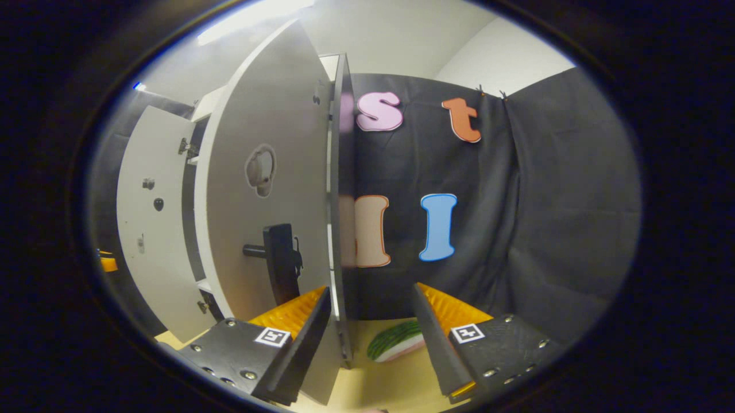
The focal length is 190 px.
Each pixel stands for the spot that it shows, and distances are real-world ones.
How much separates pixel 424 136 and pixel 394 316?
0.950 meters

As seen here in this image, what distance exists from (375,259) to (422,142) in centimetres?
57.8

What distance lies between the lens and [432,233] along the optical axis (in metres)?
0.724

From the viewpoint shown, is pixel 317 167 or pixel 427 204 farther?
pixel 427 204

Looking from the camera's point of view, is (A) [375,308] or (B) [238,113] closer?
(B) [238,113]

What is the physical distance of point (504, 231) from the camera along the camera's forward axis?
704 millimetres

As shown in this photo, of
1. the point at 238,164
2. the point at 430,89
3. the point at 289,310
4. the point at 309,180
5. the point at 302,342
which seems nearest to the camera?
the point at 302,342

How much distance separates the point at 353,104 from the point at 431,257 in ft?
2.563

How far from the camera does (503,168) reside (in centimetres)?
67.5

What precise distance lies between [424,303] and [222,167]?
7.09 inches

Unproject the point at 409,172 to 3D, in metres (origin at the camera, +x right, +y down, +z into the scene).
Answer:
(0.159, -0.168, 0.693)

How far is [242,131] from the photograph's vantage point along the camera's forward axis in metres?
0.116

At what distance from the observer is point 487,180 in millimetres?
701

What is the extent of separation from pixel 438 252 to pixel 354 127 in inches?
26.34

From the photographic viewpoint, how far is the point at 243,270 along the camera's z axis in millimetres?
120

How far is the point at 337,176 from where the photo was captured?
324 mm

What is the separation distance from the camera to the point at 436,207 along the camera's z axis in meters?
0.712

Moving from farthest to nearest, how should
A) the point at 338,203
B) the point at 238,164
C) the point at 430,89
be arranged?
the point at 430,89, the point at 338,203, the point at 238,164

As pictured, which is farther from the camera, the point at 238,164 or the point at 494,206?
the point at 494,206

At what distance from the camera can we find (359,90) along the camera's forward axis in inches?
25.81

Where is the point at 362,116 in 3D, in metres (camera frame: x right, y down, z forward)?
(-0.026, -0.439, 0.666)

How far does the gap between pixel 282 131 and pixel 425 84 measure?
0.854 metres

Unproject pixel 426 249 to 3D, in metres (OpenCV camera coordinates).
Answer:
(0.243, 0.183, 0.732)
